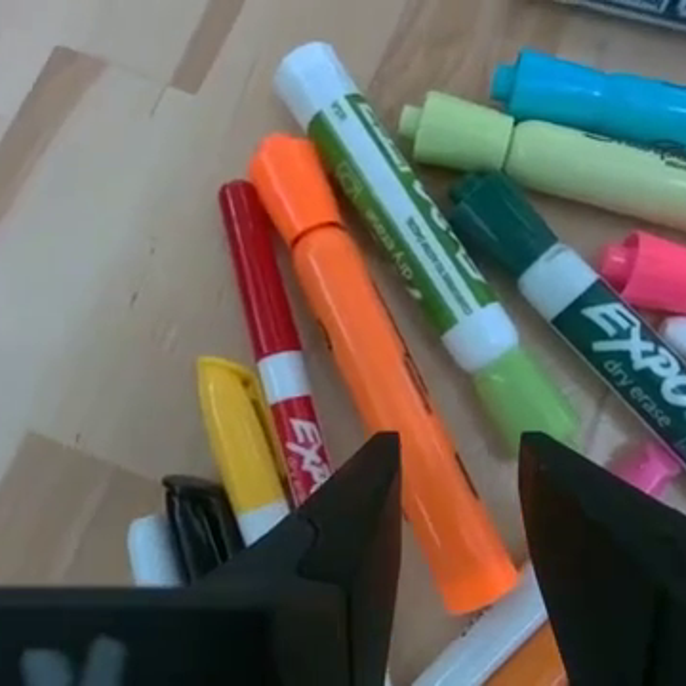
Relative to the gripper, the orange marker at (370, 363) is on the left.
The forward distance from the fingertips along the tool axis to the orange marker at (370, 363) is 0.04 m.
